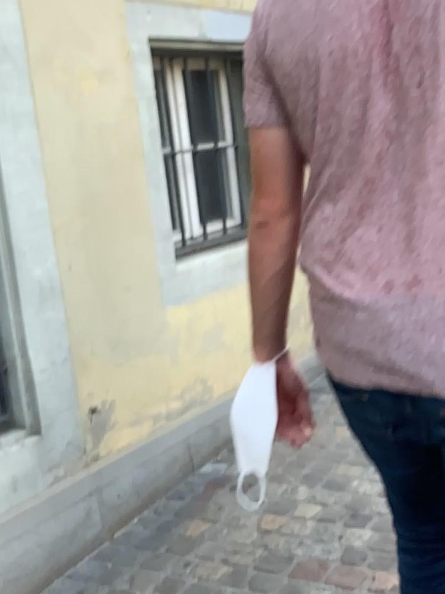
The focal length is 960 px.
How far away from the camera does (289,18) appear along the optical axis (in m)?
1.37

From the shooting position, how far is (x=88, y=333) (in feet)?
10.2

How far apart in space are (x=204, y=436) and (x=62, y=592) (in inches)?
35.1

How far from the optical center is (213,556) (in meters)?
2.85

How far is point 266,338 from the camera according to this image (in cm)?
164

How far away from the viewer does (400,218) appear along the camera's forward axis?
1342mm

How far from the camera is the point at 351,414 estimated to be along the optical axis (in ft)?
4.95

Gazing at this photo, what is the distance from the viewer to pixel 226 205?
4000 mm

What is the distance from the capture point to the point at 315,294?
145 cm

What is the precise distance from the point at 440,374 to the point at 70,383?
1.80 meters

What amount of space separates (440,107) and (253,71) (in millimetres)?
301

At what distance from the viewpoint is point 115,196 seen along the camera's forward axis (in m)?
3.14

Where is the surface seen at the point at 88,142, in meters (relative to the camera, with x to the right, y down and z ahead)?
(-0.42, -0.49, 3.08)

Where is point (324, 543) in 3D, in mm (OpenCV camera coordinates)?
(303, 731, 2817)

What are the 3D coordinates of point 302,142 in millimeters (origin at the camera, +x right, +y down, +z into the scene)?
(119, -229, 1423)
